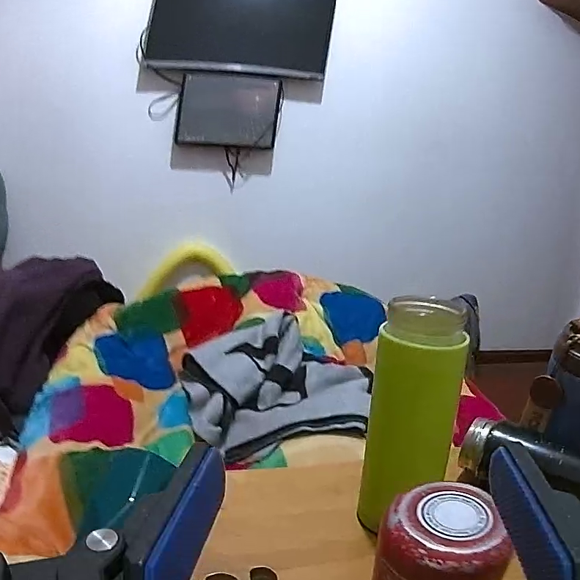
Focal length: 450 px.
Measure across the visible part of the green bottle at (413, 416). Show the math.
Real size: about 5.9 cm
Opposite edges: (370, 410), (454, 422)
Size in the image = sqrt((454 - 370)^2 + (422 - 410)^2) = 85 px
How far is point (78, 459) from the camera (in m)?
0.497
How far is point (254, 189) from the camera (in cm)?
178.3
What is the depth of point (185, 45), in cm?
140.9
